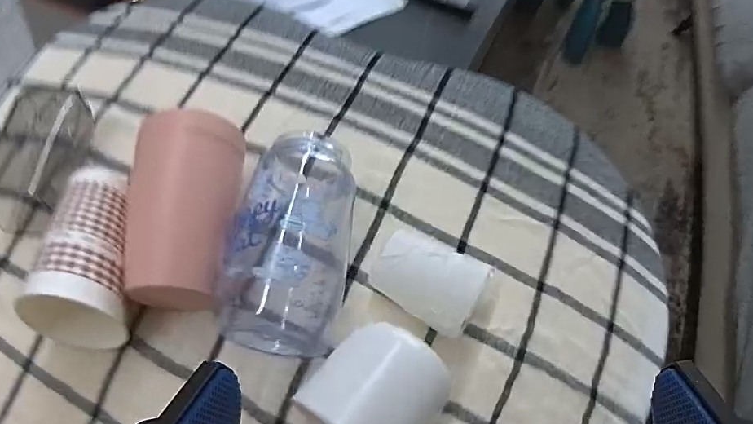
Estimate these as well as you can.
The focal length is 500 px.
(1) In Hebrew reading order, which of the pink cup @ (186, 179) or the white cup @ (380, 389) would be read last?
a) the white cup
b) the pink cup
Solution: b
(2) Which sits closer to the frame's right border: the white cup @ (380, 389) or the pink cup @ (186, 179)?
a) the pink cup
b) the white cup
Solution: b
(3) If the picture were mirrored top-to-bottom, would the white cup @ (380, 389) then sit nearer the bottom edge than the bottle @ (290, 238)?
a) yes
b) no
Solution: b
